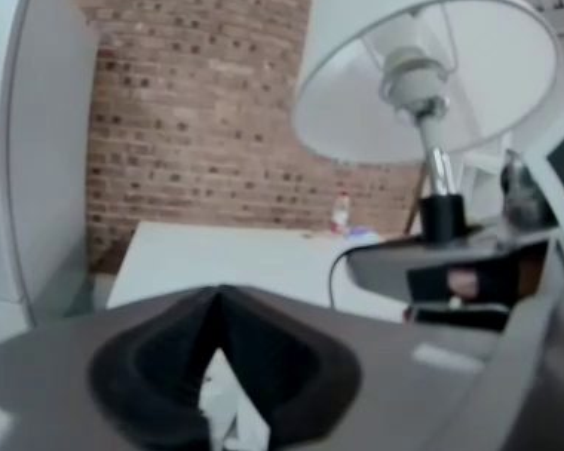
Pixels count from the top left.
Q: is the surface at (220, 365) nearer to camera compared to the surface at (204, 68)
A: yes
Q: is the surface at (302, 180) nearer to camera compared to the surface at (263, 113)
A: no
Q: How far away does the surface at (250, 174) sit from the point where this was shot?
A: approx. 41.0 inches
